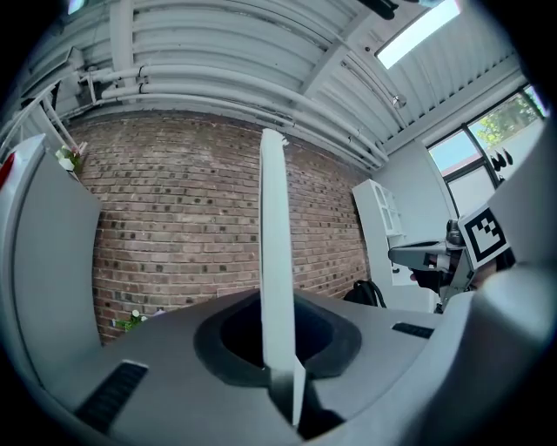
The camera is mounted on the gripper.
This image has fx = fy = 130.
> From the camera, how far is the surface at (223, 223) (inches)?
31.1 inches
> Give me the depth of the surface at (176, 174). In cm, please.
72.5 centimeters
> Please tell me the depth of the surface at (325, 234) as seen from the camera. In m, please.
1.145 meters
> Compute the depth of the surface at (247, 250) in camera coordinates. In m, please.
0.809 meters
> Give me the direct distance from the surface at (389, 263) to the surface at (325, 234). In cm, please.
75.9 centimeters
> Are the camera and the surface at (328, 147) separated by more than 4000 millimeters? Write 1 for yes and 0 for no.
0
